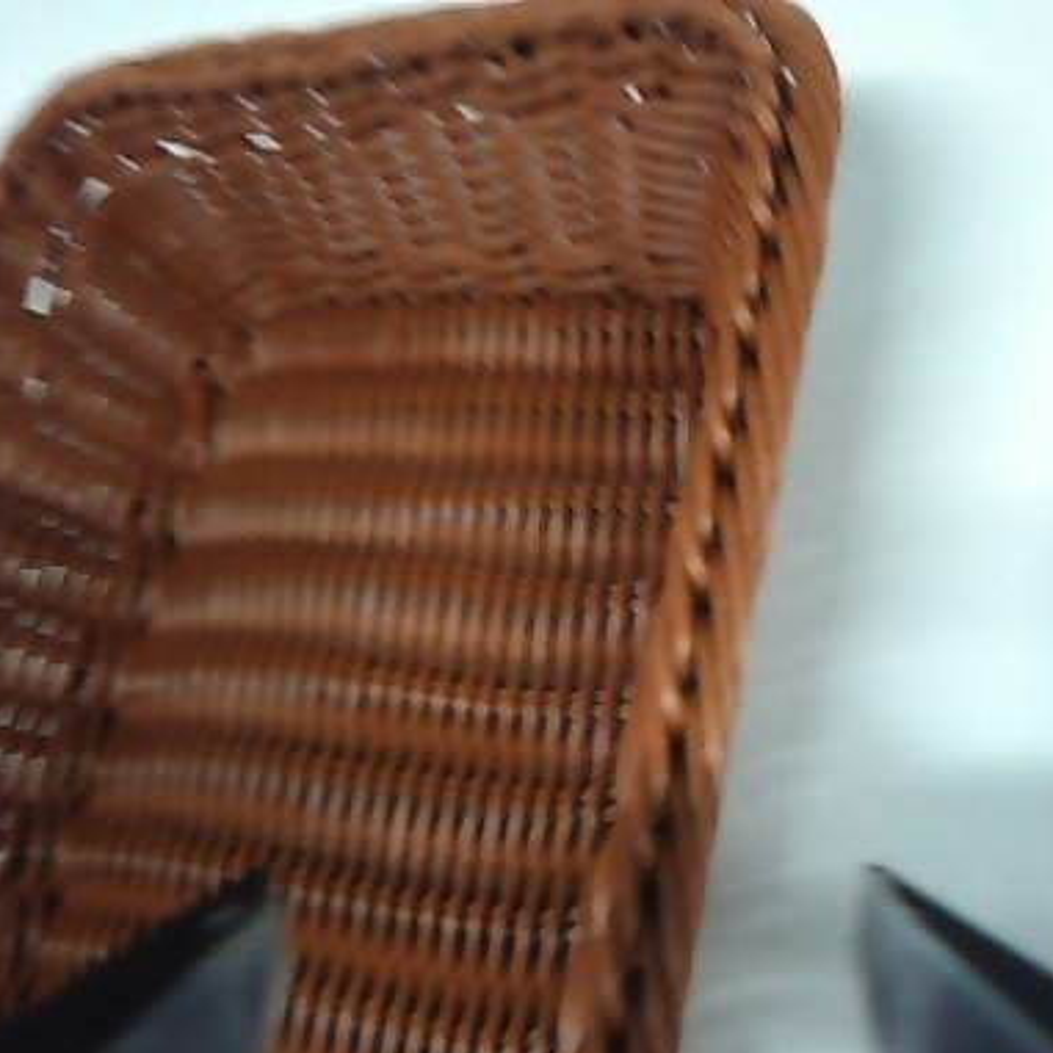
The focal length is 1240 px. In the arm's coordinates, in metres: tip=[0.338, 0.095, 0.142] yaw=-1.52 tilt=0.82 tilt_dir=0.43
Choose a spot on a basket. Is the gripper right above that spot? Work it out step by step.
Basket: pixel (308, 540)
Where the gripper would land: (808, 1047)
Gap right in the image: about -0.104 m
Gap up in the image: about 0.111 m
Image right, in the arm's axes = (cos(yaw), sin(yaw)) = (cos(-1.52), sin(-1.52)) = (0.051, -0.999)
Image up, in the arm's axes = (-sin(yaw), cos(yaw)) = (0.999, 0.051)
Move = gap right * image right + gap up * image up = -0.104 * (0.051, -0.999) + 0.111 * (0.999, 0.051) = (0.106, 0.110) m
Target = tip + move = (0.338, 0.095) + (0.106, 0.110) = (0.444, 0.205) m
Distance to move = sqrt(0.106^2 + 0.110^2) = 0.153 m
Lined up (within 0.02 m)? 0.153 >= 0.02, so no
